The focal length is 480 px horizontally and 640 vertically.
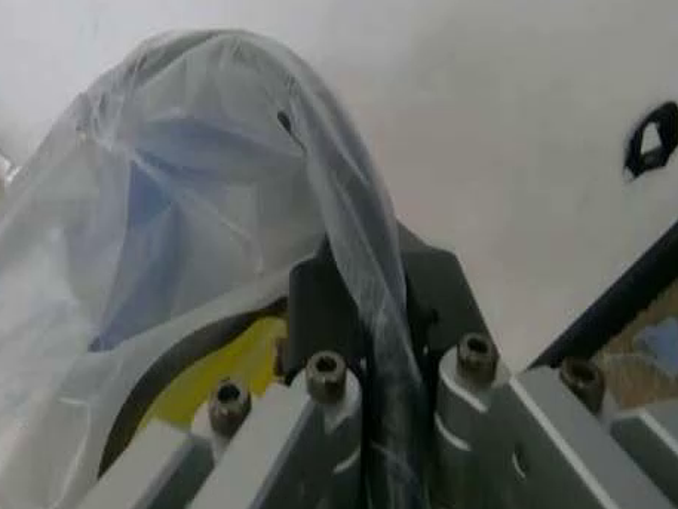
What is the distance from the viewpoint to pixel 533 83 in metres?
0.418

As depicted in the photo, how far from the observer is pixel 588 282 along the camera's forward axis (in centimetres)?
53.4

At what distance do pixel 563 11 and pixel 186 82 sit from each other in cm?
35.9

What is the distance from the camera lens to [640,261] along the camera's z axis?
0.536 meters

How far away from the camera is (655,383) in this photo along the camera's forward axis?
0.519 m

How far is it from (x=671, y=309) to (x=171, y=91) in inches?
22.63

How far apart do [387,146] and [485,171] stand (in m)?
0.099

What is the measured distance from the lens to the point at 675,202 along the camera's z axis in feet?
1.683

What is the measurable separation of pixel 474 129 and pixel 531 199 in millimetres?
91

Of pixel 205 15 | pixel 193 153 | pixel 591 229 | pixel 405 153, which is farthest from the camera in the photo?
pixel 591 229

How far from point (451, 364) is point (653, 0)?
433mm

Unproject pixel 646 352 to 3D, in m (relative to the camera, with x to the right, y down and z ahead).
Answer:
(0.332, 0.079, 0.538)

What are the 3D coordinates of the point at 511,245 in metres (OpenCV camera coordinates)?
(0.170, -0.007, 0.488)

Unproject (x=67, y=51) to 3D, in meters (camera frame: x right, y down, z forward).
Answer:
(-0.193, -0.108, 0.324)

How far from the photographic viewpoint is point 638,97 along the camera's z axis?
1.469 ft

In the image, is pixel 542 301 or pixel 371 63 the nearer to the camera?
pixel 371 63

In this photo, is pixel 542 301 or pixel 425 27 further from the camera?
pixel 542 301

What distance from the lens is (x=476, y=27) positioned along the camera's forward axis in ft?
1.265

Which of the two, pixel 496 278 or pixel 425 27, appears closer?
pixel 425 27

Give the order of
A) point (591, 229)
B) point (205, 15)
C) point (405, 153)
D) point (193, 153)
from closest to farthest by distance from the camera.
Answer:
point (193, 153)
point (205, 15)
point (405, 153)
point (591, 229)

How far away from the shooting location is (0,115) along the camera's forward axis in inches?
13.05

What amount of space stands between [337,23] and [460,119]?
0.418 ft

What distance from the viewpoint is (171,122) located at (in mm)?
148
